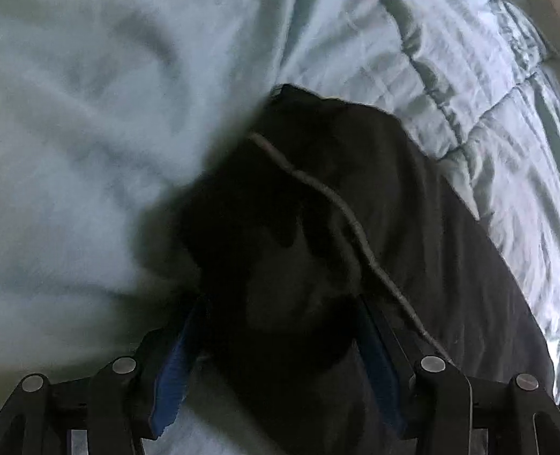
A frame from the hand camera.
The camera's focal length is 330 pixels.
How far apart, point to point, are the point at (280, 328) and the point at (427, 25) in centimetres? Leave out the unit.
24.5
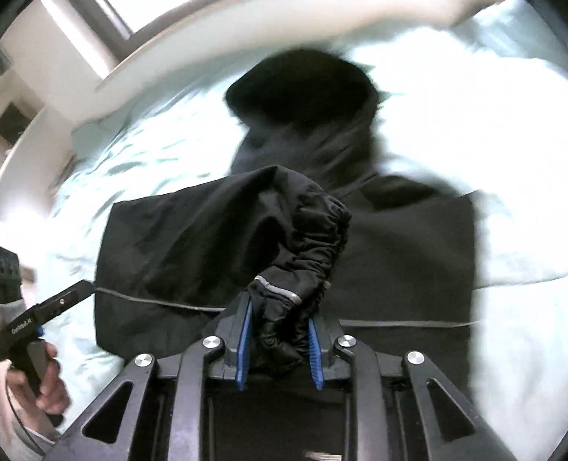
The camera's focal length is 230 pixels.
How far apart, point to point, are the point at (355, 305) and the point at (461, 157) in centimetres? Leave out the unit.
28.8
